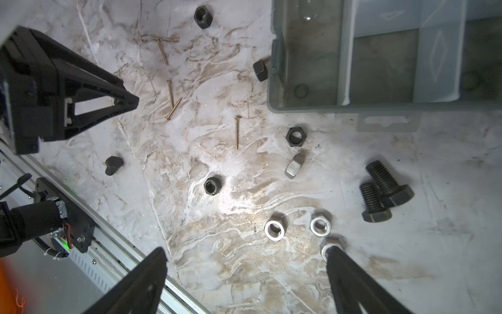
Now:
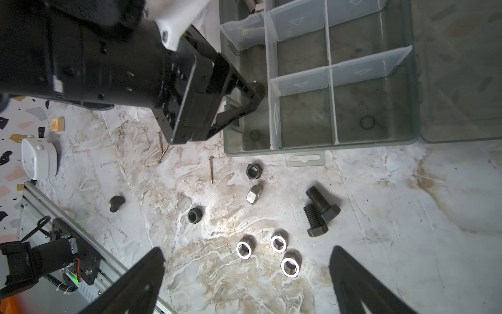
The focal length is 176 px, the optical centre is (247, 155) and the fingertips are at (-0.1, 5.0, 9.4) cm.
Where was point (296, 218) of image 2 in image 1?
[345, 198]
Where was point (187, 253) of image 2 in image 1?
[200, 228]
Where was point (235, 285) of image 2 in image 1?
[258, 267]
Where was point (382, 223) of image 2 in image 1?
[463, 212]
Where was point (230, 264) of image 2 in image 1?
[253, 244]
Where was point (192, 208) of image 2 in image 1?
[209, 177]
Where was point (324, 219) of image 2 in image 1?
[393, 202]
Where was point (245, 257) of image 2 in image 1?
[275, 238]
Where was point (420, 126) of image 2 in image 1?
out of view
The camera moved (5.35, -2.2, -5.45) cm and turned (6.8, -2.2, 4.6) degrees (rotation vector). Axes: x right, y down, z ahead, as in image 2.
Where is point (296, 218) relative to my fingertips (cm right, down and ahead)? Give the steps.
Same point in image 1: (345, 198)
Lens distortion: small
With the camera's turn undone = (345, 198) rotated by (-6.8, 2.2, -4.6) degrees = (362, 213)
Shift in x = 362 − 296 = 66 px
Pixels from centre = 362 − 247 = 115 px
Depth = (focal length × move right − pixels from centre × move ahead) ÷ shift = (176 × 5.35 − 115 × (-5.45)) ÷ 66 = (941.6 − (-626.75)) ÷ 66 = 1568.35 ÷ 66 = 23.8 cm
Right of the camera ≈ 6.5 cm
Down from the camera ≈ 7.9 cm
From the fingertips = (right, down, depth) − fingertips = (6.5, 7.9, 23.8) − (-0.1, 5.0, 9.4) = (6.6, 2.9, 14.4) cm
Is that point where the fingertips would close? no
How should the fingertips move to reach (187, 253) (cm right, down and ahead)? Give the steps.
Same point in image 1: (200, 228)
Lens distortion: small
With the camera's turn undone = (200, 228) rotated by (-6.8, 2.2, -4.6) degrees = (212, 257)
Shift in x = 212 − 187 = 25 px
Pixels from centre = 212 − 247 = -35 px
Depth = (focal length × move right − pixels from centre × move ahead) ÷ shift = (176 × 5.35 − (-35) × (-5.45)) ÷ 25 = (941.6 − 190.75) ÷ 25 = 750.85 ÷ 25 = 30.0 cm
Right of the camera ≈ -10.3 cm
Down from the camera ≈ 15.7 cm
From the fingertips = (right, down, depth) − fingertips = (-10.3, 15.7, 30.0) − (-0.1, 5.0, 9.4) = (-10.2, 10.7, 20.6) cm
Is that point where the fingertips would close? no
